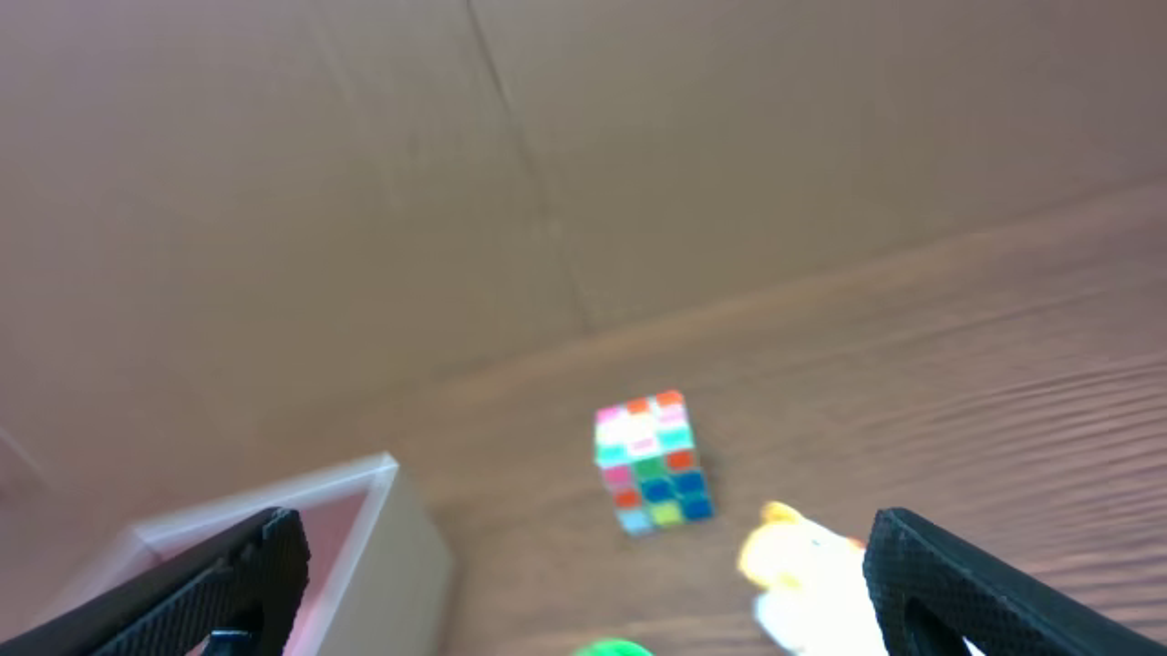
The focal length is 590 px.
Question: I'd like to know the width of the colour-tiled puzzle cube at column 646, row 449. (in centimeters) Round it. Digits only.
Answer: 5

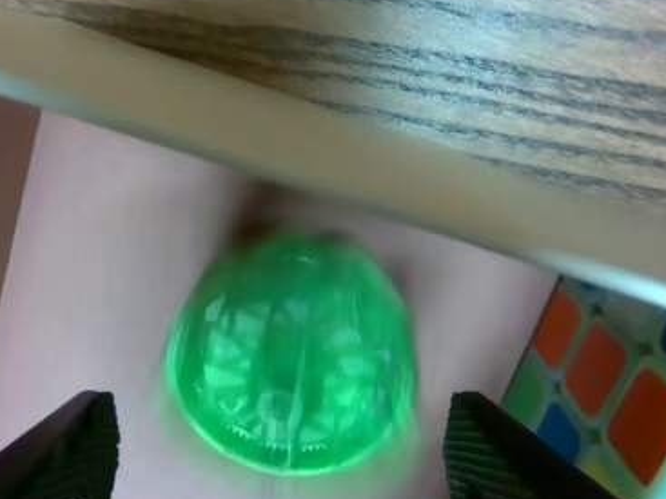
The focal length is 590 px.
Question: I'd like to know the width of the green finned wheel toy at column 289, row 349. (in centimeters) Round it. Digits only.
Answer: 6

